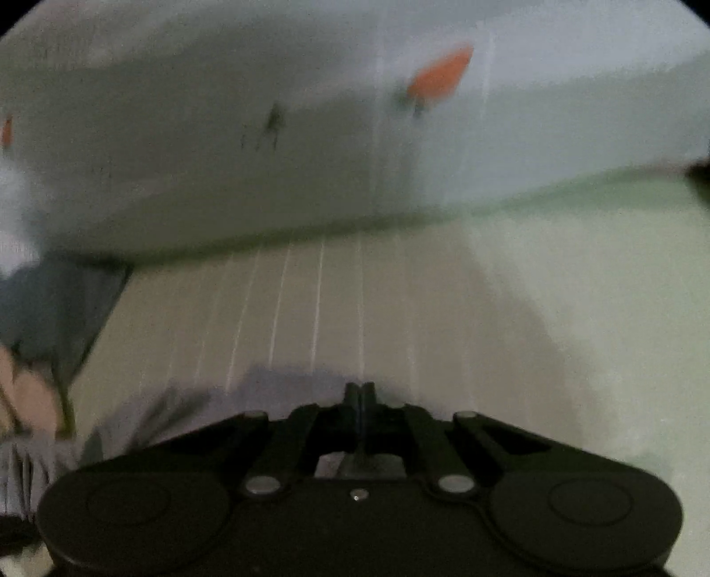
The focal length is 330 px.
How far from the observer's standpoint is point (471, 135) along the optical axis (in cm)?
22.1

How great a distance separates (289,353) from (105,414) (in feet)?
0.728

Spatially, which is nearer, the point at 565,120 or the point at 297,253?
the point at 565,120

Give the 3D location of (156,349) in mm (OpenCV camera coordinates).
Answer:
(-209, 43, 290)

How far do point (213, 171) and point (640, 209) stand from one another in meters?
0.447

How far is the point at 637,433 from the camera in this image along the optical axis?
6.22 inches

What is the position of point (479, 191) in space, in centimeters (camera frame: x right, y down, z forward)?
(10.6, -10.7, 27.9)

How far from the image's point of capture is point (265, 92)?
183 mm

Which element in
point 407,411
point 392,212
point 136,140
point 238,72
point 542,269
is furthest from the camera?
point 392,212

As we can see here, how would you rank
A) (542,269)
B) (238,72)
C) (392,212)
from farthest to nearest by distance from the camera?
(392,212) → (542,269) → (238,72)

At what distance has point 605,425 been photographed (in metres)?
0.169

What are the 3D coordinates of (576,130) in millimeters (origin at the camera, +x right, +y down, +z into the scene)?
(181, -151, 210)

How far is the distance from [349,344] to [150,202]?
230 mm

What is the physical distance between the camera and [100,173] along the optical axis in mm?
210

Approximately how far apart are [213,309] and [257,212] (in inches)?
4.06

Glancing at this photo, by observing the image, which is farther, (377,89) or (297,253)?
(297,253)

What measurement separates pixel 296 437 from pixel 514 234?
28.0cm

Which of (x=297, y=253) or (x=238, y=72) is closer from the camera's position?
(x=238, y=72)

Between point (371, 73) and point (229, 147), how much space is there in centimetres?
11.8

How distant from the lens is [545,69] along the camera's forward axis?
16.5 cm

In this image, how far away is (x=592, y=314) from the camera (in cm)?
21.9

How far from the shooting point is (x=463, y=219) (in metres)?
0.306

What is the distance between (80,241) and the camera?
11.86 inches
